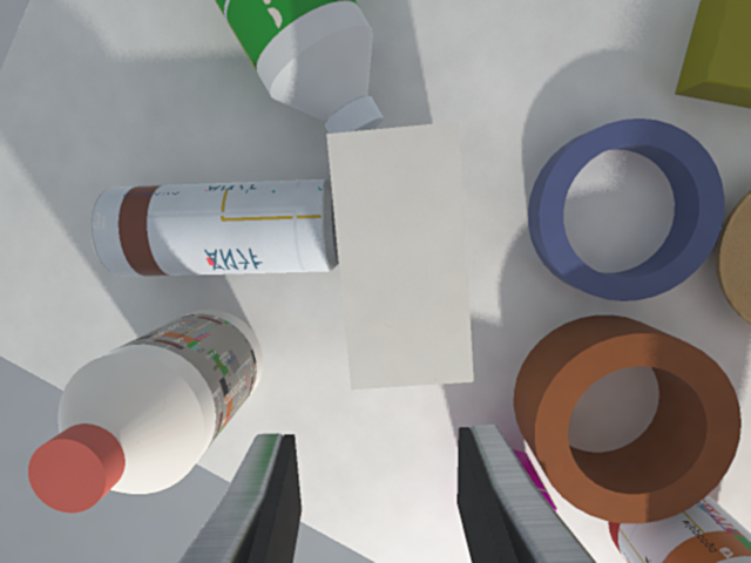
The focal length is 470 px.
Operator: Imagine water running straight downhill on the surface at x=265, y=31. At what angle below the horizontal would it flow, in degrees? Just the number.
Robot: 29
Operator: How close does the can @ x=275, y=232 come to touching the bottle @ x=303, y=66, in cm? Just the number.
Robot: 2
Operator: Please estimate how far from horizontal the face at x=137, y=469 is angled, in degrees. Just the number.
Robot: 52
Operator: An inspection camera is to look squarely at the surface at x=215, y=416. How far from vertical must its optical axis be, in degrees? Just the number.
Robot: 90
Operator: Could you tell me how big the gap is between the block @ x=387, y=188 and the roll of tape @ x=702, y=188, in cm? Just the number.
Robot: 5
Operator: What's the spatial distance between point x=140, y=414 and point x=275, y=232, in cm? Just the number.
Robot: 11
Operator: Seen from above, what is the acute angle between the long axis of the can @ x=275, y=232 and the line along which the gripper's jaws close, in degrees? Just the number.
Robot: 0
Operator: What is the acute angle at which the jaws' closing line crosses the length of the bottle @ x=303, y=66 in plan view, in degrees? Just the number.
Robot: 62
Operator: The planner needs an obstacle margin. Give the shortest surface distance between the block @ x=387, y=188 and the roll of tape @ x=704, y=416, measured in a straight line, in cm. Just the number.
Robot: 5
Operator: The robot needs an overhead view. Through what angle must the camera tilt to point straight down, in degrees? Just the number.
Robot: 9
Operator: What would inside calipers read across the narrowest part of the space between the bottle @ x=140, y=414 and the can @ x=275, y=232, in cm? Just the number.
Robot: 3
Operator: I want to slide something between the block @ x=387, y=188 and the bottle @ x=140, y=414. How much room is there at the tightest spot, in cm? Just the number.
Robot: 7
